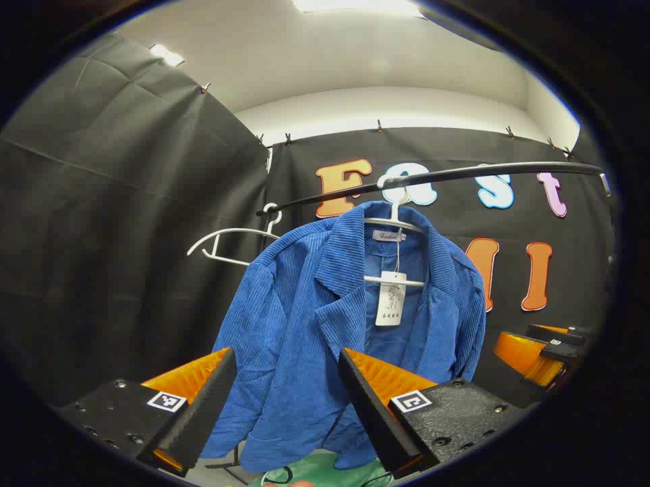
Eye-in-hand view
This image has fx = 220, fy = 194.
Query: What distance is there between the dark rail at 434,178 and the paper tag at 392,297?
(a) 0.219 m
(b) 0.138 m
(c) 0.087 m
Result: a
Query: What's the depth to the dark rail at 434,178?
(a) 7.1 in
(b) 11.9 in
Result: b
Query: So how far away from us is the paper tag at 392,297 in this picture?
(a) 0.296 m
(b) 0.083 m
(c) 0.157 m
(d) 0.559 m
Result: a
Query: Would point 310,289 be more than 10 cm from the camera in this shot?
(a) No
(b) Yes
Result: b
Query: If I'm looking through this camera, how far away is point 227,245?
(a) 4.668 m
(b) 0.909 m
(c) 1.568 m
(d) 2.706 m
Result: b
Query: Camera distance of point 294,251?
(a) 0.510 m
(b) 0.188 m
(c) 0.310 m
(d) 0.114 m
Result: c
